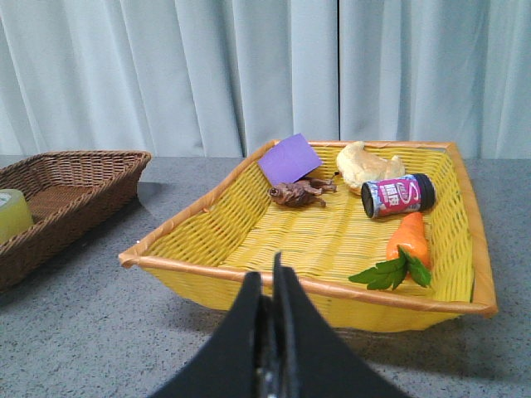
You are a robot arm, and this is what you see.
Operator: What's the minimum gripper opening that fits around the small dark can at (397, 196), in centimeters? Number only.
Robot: 4.4
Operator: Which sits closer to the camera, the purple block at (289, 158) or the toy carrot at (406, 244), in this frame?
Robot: toy carrot
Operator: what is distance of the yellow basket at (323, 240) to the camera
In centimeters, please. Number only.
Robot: 49.0
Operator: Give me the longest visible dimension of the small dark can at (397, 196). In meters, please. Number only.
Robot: 0.089
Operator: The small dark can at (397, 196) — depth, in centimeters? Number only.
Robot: 50.6
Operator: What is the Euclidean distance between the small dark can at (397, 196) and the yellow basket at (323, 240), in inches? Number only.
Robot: 4.3
